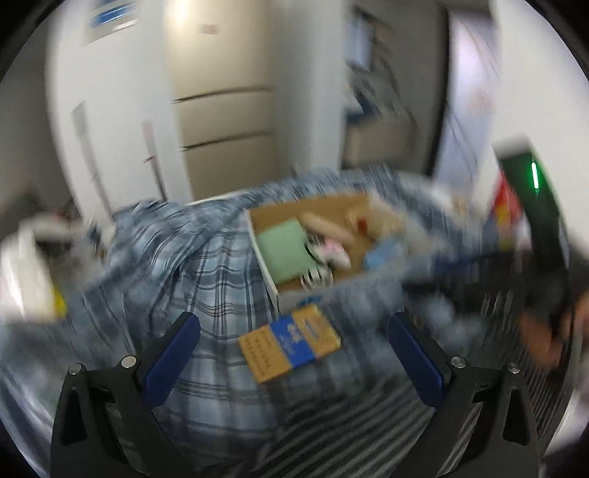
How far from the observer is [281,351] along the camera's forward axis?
19.6 cm

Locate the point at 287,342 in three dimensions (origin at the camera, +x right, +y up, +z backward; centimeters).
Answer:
(-0.7, -9.0, -20.3)

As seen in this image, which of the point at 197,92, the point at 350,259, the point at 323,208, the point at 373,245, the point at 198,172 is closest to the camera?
the point at 350,259

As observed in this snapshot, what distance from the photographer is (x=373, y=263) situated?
0.940 feet

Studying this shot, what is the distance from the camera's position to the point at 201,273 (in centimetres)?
30.0

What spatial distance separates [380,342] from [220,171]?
1117 mm

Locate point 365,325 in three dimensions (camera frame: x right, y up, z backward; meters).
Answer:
(0.082, -0.089, -0.241)

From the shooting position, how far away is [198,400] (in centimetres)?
16.6

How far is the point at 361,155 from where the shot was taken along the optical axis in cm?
153.9

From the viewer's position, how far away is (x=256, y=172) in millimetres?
1195

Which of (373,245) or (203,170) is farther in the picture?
(203,170)

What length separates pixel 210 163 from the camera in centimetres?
103.8

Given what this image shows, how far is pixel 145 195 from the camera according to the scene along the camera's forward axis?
4.479ft

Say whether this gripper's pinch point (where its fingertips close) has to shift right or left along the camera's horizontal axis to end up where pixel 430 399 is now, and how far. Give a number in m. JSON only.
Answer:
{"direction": "right", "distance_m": 0.050}

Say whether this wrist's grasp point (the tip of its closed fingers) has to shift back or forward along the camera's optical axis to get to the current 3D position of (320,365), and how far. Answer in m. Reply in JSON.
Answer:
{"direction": "forward", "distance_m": 0.074}

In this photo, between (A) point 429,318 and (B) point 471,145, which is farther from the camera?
(B) point 471,145

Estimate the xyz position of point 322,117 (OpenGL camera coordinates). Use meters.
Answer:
(0.174, 0.817, -1.235)

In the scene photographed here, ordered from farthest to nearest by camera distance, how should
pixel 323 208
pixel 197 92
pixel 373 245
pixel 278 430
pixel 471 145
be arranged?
pixel 471 145
pixel 197 92
pixel 323 208
pixel 373 245
pixel 278 430

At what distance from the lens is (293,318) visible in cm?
22.0

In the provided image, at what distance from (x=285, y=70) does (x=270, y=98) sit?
0.61m

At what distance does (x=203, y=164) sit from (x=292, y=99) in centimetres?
81.9

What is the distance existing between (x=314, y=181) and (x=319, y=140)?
975 mm

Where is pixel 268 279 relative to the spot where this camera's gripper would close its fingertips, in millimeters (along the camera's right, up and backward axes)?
(-27, 2, -104)

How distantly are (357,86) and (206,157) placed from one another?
151.9 cm

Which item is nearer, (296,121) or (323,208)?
(323,208)

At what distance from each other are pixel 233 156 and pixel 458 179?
1.86m

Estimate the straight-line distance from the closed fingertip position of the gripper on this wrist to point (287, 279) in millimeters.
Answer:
155
